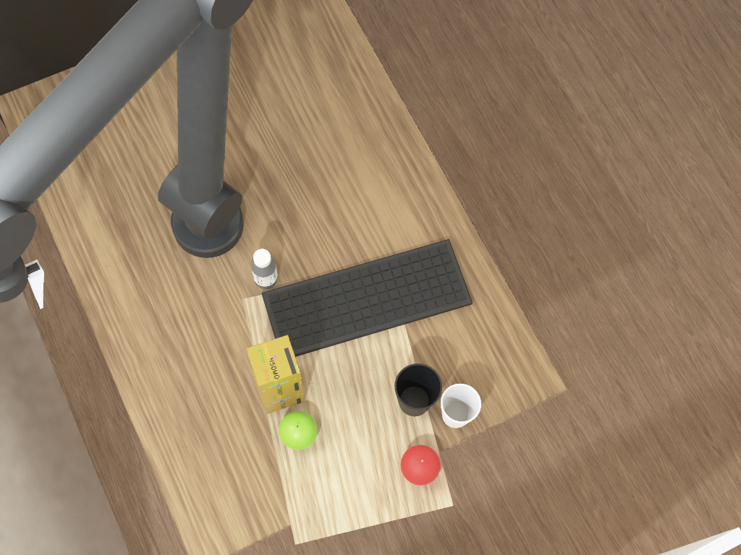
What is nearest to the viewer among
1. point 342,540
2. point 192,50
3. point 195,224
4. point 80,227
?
point 192,50

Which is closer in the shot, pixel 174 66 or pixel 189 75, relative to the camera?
pixel 189 75

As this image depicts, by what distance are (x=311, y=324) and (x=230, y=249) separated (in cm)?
21.2

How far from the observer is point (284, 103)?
204.6cm

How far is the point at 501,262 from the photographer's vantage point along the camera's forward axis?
2.931 m

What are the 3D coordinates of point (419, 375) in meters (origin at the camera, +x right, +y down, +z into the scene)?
(0.084, 0.168, 1.805)

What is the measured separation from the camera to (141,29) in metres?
1.319

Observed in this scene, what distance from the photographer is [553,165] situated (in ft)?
9.970

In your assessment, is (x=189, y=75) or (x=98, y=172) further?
(x=98, y=172)

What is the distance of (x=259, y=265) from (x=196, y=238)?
0.158 meters

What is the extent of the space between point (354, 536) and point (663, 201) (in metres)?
1.283

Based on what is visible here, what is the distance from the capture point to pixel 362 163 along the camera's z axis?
2006 mm

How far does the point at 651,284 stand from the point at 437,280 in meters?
1.207

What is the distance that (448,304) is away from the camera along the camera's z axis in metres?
1.897

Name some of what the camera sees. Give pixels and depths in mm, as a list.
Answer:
- box (276,373): 1655 mm

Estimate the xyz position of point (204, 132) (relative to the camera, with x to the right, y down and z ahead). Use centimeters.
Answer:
(-25.4, -22.2, 161.1)

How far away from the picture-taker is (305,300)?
6.197 feet

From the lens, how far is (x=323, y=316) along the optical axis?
1.879 metres
